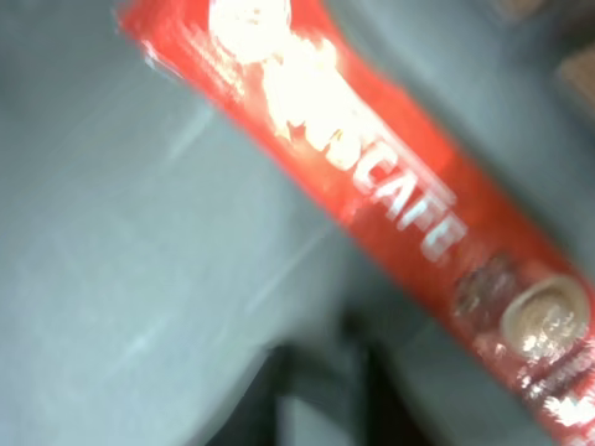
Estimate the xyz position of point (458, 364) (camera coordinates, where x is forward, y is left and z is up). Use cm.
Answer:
(10.1, -4.2, -3.7)

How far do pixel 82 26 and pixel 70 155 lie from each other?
0.032m

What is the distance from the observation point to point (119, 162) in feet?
0.346

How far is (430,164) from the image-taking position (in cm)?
9.7

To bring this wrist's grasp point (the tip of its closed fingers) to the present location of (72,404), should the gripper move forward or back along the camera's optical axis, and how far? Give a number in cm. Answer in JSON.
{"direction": "forward", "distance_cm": 1.9}

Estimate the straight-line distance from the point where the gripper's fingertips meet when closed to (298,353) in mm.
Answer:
12

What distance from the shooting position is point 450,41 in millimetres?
93

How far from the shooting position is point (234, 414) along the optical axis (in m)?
0.066

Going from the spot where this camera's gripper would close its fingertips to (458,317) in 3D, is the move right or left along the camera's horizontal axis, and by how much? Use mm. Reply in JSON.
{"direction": "right", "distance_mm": 35}

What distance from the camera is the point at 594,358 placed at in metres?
0.097

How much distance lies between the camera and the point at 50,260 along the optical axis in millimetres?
110

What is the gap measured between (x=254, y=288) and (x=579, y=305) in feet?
0.271

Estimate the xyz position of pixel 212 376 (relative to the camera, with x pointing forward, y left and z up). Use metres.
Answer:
(0.109, 0.023, -0.041)

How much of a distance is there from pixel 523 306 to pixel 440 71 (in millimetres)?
62

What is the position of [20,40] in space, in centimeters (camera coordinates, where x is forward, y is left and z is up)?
(10.4, 6.9, 4.5)

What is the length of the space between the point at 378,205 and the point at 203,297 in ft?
0.168

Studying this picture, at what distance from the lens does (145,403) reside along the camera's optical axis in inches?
4.40

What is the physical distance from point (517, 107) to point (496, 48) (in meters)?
0.015

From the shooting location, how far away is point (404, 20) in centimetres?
9.3

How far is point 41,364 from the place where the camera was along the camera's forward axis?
0.113 metres

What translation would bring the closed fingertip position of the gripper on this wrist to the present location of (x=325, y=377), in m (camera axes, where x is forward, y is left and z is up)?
(0.011, -0.002, -0.007)
